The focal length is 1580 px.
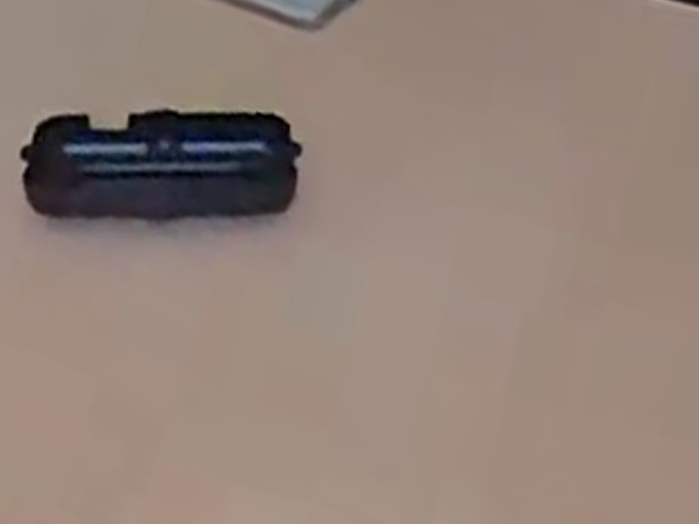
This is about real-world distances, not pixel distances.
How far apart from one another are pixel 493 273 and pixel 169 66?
19.9 cm

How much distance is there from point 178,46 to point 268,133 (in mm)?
170

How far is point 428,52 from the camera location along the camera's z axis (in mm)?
788

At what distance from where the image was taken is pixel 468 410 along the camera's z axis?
0.844 metres

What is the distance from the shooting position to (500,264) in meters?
0.810

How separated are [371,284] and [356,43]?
0.125 meters

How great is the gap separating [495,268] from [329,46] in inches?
5.57

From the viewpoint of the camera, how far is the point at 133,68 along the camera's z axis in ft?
2.726

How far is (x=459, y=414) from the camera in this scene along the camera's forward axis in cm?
84.7

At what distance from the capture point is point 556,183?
0.791 meters

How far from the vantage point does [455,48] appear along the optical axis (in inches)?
30.94

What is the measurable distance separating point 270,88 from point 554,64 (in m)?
0.142

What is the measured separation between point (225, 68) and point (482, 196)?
0.479 ft

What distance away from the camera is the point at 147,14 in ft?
2.679

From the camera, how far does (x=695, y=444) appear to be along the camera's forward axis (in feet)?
2.693

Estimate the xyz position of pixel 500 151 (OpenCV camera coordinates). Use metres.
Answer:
(0.075, -0.055, 0.792)

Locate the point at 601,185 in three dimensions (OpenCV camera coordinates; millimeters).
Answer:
(124, -38, 787)

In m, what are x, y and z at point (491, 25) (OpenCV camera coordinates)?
(0.070, -0.117, 0.785)
